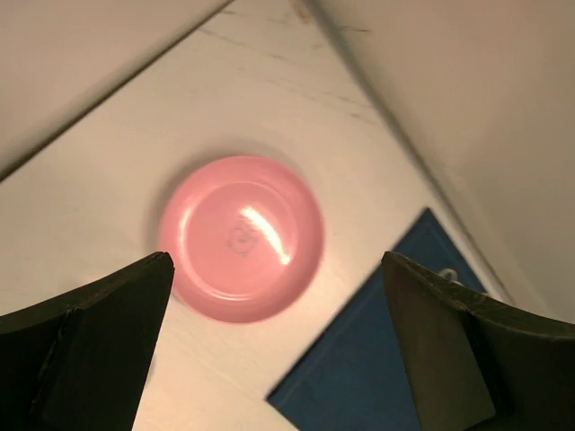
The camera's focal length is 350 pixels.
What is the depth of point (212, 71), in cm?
41.2
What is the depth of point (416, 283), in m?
0.11
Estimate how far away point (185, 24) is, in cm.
39.9
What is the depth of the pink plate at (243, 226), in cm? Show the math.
Physical size ≈ 20.2 cm
Edges: (218, 161), (268, 317)
Size in pixels = √((268 - 218)² + (317 - 161)²) = 164 px
Distance from the camera = focal length × physical size / size in pixels = 350 × 20.2 / 164 = 43.1 cm
